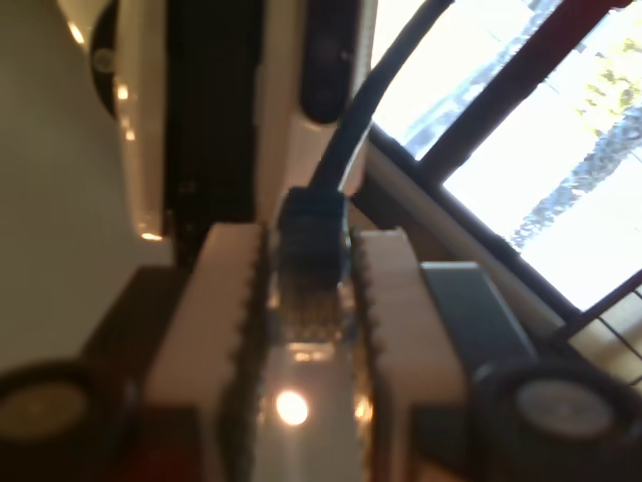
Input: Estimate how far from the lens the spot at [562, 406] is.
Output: Somewhere near 6.6 cm.
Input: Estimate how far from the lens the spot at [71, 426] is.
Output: Somewhere near 6.4 cm.
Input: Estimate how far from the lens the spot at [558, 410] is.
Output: Somewhere near 6.5 cm.
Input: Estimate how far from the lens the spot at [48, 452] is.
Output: Somewhere near 6.4 cm.
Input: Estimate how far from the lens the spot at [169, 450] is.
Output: Somewhere near 6.6 cm.
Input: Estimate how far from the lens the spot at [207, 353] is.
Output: Somewhere near 8.0 cm.
